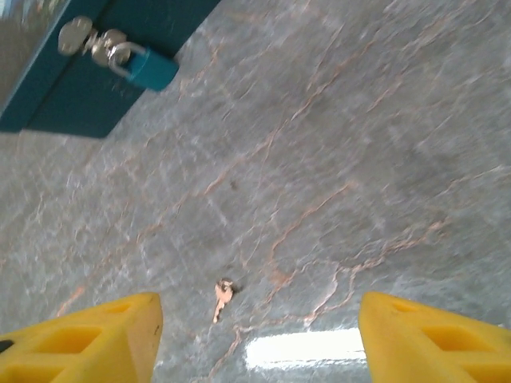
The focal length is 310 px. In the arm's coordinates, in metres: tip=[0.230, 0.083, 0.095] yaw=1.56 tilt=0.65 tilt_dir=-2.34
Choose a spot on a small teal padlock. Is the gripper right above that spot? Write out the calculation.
Small teal padlock: at (148, 68)
Where the gripper would land: (335, 251)
Offset right in the image ≈ -0.110 m
Offset up in the image ≈ 0.108 m
Image right, in the arm's axes = (cos(yaw), sin(yaw)) = (cos(1.56), sin(1.56)) = (0.011, 1.000)
Image up, in the arm's axes = (-sin(yaw), cos(yaw)) = (-1.000, 0.011)
Move = offset right × image right + offset up × image up = -0.110 × (0.011, 1.000) + 0.108 × (-1.000, 0.011) = (-0.109, -0.109) m
New position = tip + move = (0.230, 0.083) + (-0.109, -0.109) = (0.121, -0.026) m
Distance to move = √((-0.109)² + (-0.109)²) = 0.154 m
Lined up (within 0.02 m)? 0.154 ≥ 0.02, so no
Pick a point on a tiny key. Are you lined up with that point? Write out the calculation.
Tiny key: at (221, 297)
Where the gripper would land: (335, 251)
Offset right in the image ≈ -0.073 m
Offset up in the image ≈ -0.037 m
Image right, in the arm's axes = (cos(yaw), sin(yaw)) = (cos(1.56), sin(1.56)) = (0.011, 1.000)
Image up, in the arm's axes = (-sin(yaw), cos(yaw)) = (-1.000, 0.011)
Move = offset right × image right + offset up × image up = -0.073 × (0.011, 1.000) + (-0.037) × (-1.000, 0.011) = (0.036, -0.073) m
New position = tip + move = (0.230, 0.083) + (0.036, -0.073) = (0.266, 0.010) m
Distance to move = √(0.036² + (-0.073)²) = 0.081 m
Lined up (within 0.02 m)? 0.081 ≥ 0.02, so no
